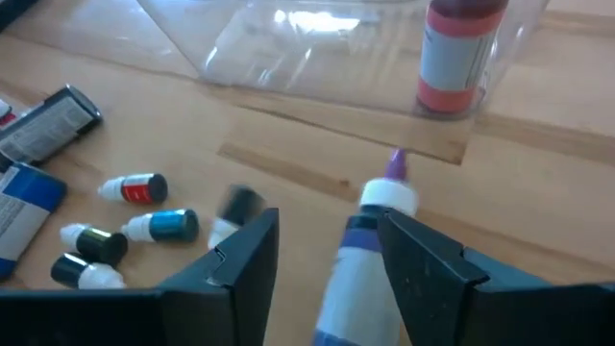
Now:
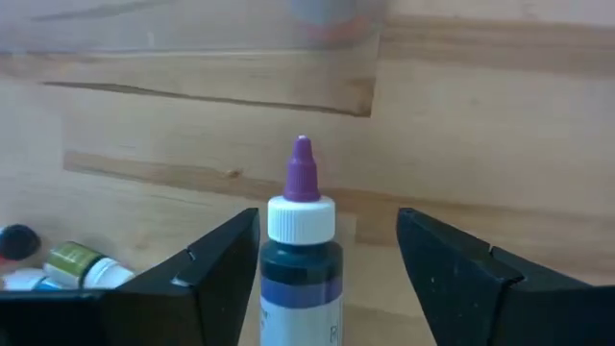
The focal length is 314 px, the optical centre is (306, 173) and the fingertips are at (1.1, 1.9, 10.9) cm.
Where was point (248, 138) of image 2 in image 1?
[362, 162]
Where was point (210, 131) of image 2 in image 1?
[335, 151]
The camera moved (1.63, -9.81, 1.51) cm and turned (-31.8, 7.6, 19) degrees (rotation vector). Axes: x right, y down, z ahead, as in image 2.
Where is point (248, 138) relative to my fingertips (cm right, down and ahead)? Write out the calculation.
Match in image 1: (362, 162)
Lens distortion: small
Without the rotation = (362, 162) rotated by (31.8, -7.6, -19) degrees = (286, -48)
Disparity in y = -48 − 138 = -186 px
Pixels from centre = -48 − 173 = -221 px
Depth = (focal length × move down − pixels from centre × move ahead) ÷ disparity = (314 × (-9.81) − (-221) × 1.51) ÷ (-186) = (-3080.34 − (-333.71)) ÷ (-186) = -2746.63 ÷ (-186) = 14.8 cm
Right of the camera = (x − centre x) × depth ÷ focal length = (248 − 306) × 14.8 ÷ 314 = -2.7 cm
Down from the camera = (y − centre y) × depth ÷ focal length = (138 − 173) × 14.8 ÷ 314 = -1.6 cm
From the fingertips = (right, down, depth) − fingertips = (-2.7, -1.6, 14.8) − (1.1, 1.9, 10.9) = (-3.8, -3.5, 3.9) cm
Would the fingertips close on that exact spot? no
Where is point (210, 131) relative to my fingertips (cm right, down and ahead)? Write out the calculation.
Match in image 1: (335, 151)
Lens distortion: small
Without the rotation = (335, 151) rotated by (31.8, -7.6, -19) degrees = (250, -53)
Disparity in y = -53 − 131 = -184 px
Pixels from centre = -53 − 173 = -226 px
Depth = (focal length × move down − pixels from centre × move ahead) ÷ disparity = (314 × (-9.81) − (-226) × 1.51) ÷ (-184) = (-3080.34 − (-341.26)) ÷ (-184) = -2739.08 ÷ (-184) = 14.9 cm
Right of the camera = (x − centre x) × depth ÷ focal length = (210 − 306) × 14.9 ÷ 314 = -4.6 cm
Down from the camera = (y − centre y) × depth ÷ focal length = (131 − 173) × 14.9 ÷ 314 = -2.0 cm
From the fingertips = (right, down, depth) − fingertips = (-4.6, -2.0, 14.9) − (1.1, 1.9, 10.9) = (-5.7, -3.9, 4.0) cm
Would the fingertips close on that exact spot? no
